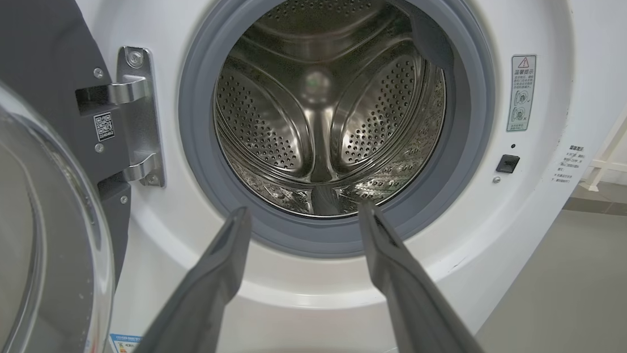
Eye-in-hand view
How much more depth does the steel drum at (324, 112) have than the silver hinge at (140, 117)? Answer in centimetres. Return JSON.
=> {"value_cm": 33.5}
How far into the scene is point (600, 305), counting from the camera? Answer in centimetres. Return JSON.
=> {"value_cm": 72.9}
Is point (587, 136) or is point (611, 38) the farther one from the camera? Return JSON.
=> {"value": "point (587, 136)"}
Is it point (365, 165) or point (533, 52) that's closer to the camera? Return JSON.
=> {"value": "point (533, 52)"}
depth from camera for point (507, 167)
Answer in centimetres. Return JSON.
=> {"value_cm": 30.9}
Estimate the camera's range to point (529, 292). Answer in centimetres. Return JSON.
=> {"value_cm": 74.3}
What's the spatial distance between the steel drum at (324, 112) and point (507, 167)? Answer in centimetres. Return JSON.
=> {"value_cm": 35.5}
